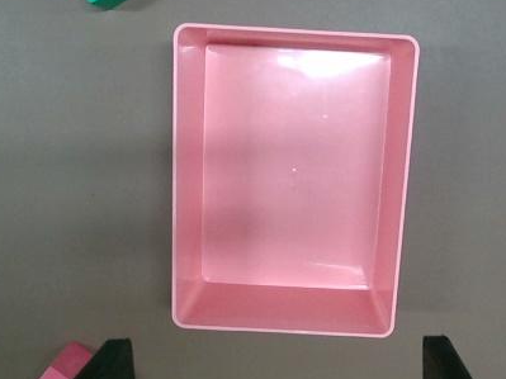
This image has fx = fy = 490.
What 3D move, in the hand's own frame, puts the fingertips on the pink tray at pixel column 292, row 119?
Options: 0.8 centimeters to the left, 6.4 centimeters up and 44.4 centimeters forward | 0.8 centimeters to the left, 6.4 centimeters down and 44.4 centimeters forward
0.8 centimeters to the left, 6.4 centimeters up and 44.4 centimeters forward
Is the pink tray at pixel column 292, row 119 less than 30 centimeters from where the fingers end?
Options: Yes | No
No
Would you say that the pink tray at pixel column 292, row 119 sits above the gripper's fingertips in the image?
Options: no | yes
yes
